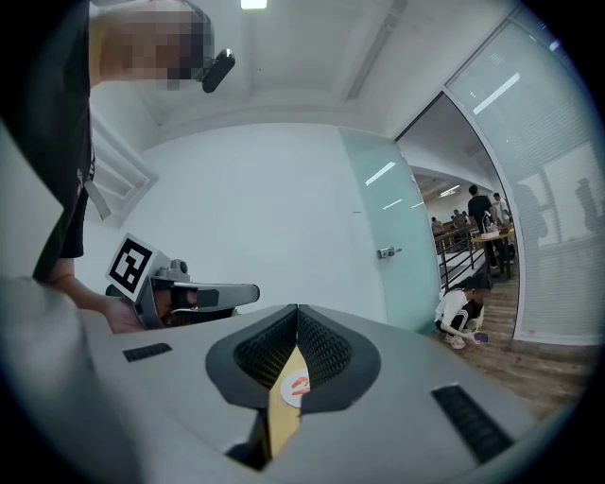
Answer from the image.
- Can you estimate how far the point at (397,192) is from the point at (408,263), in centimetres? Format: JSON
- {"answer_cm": 73}
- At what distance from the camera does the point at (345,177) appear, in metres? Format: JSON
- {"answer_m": 1.28}
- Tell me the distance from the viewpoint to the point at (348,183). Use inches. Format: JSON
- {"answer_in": 50}
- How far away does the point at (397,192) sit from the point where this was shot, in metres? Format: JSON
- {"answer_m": 1.29}
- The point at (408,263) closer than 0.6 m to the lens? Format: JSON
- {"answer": false}
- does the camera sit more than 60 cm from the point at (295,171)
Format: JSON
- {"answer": true}
